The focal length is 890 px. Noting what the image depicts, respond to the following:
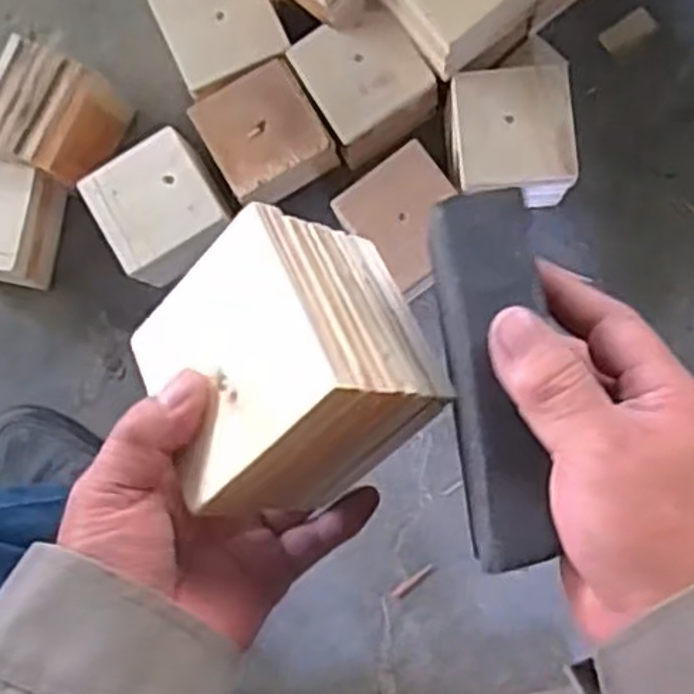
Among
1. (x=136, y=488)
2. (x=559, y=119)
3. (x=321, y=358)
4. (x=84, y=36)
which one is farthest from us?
(x=84, y=36)

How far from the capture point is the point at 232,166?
2.405ft

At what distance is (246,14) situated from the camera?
75.2 centimetres

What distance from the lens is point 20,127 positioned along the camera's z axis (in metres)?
0.757

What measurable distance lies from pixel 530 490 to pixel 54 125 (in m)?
0.586

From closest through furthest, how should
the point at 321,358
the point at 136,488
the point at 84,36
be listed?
the point at 321,358, the point at 136,488, the point at 84,36

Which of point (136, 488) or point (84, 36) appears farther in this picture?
point (84, 36)

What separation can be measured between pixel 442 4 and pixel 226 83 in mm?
196

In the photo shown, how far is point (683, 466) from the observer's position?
0.300m

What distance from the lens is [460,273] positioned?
339mm

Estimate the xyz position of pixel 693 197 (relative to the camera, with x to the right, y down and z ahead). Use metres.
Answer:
(0.296, -0.127, 0.750)

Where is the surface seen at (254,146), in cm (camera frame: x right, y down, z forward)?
(-7.4, -16.3, 73.3)

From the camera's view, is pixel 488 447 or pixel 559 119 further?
pixel 559 119

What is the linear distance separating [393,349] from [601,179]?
0.482m

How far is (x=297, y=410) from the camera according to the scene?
0.318 m

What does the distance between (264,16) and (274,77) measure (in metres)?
0.053

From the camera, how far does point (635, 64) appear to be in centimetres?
77.4

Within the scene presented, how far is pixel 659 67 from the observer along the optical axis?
30.30 inches

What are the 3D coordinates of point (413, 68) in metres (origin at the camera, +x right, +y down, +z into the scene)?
(0.055, -0.226, 0.727)

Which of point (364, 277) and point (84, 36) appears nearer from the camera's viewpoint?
point (364, 277)

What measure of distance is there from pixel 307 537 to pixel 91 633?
11.3cm

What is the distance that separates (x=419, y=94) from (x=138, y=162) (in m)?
0.237

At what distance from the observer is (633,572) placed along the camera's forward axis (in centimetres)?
29.5
